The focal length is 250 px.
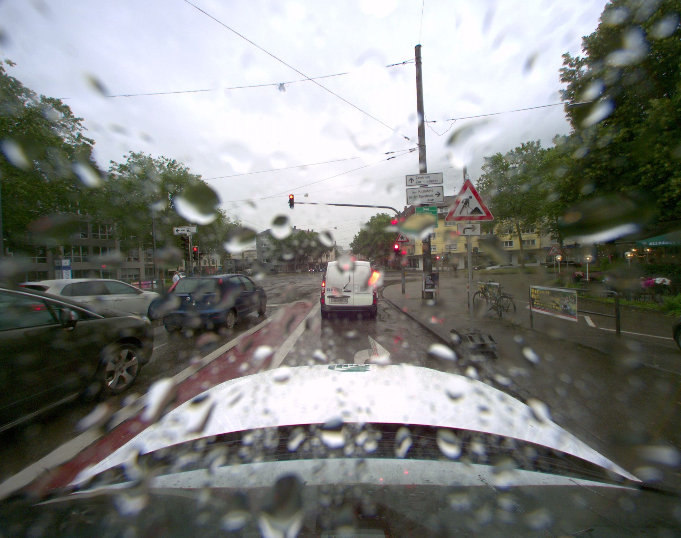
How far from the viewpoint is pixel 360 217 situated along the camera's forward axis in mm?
12629

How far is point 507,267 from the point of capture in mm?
35000

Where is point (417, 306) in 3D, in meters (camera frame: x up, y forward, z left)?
(-1.46, 9.57, -2.73)

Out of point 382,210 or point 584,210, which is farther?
point 584,210

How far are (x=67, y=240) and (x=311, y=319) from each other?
4617 cm

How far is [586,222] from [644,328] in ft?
40.3

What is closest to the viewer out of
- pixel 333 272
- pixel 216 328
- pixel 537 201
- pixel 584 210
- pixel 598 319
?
pixel 216 328

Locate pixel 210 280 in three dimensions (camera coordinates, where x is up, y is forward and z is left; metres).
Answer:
(-0.32, 6.26, 3.30)

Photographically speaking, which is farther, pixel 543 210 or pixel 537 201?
pixel 537 201

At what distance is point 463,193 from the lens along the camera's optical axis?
440 cm

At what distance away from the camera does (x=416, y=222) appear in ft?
39.3

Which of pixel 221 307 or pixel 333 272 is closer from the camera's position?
pixel 221 307

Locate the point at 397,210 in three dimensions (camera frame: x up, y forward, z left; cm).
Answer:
(278, 1248, -258)

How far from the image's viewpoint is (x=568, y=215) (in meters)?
20.1

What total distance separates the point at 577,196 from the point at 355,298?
17429 millimetres

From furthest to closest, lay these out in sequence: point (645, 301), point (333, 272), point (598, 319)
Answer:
point (645, 301) > point (598, 319) > point (333, 272)

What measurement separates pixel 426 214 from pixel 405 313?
566 centimetres

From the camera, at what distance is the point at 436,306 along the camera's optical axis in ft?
39.6

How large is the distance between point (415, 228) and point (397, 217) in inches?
44.4

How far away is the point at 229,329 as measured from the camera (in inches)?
240

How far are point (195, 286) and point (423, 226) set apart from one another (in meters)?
9.67

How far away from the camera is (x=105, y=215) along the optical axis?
37812 mm

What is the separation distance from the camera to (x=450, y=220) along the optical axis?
14.5 ft
